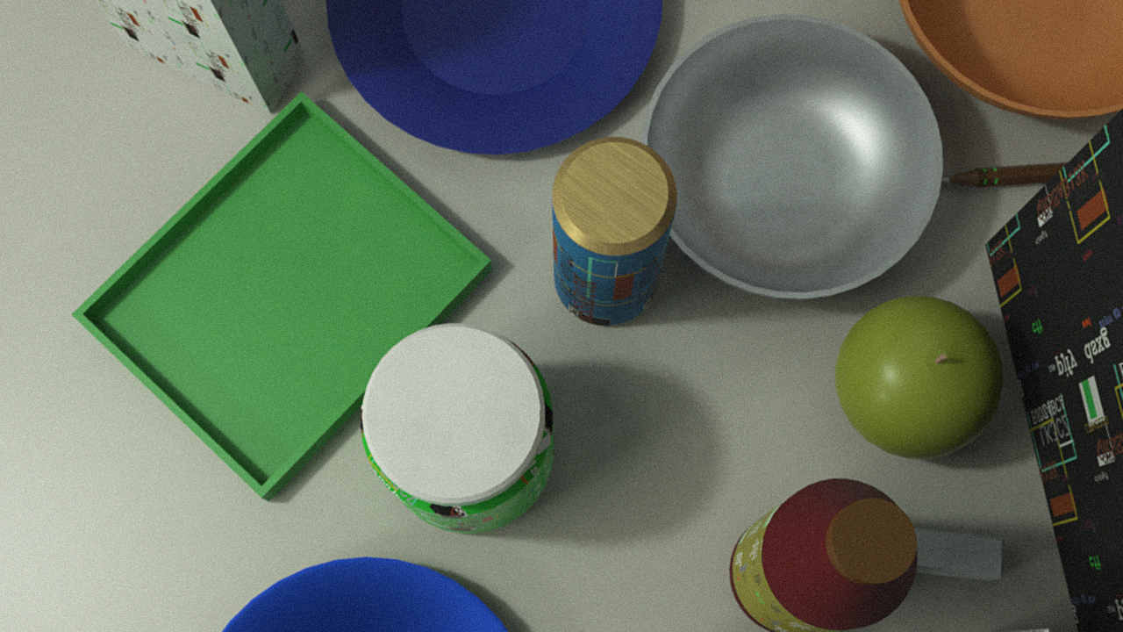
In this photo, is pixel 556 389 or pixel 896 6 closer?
pixel 556 389

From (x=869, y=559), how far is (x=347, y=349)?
310mm

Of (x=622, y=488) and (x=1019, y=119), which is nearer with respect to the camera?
(x=622, y=488)

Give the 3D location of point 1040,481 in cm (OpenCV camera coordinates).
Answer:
(23.8, 8.2, 68.6)

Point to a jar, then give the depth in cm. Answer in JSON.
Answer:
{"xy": [460, 427], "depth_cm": 58.1}

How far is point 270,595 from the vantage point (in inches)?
25.82

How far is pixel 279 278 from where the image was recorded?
27.91 inches

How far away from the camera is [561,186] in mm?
583

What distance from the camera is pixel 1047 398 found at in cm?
66.2

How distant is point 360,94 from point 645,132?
0.499 feet

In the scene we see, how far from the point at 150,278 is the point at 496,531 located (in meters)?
0.220

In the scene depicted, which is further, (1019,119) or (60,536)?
(1019,119)

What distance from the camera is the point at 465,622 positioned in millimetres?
656

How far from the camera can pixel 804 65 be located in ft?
2.365

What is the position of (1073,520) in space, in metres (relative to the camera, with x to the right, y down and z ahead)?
(0.242, 0.096, 0.652)

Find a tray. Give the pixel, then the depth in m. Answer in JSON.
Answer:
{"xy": [282, 293], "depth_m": 0.707}

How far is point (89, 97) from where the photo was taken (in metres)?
0.737

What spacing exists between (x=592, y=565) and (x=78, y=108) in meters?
0.363

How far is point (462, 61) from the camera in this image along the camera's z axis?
29.02 inches
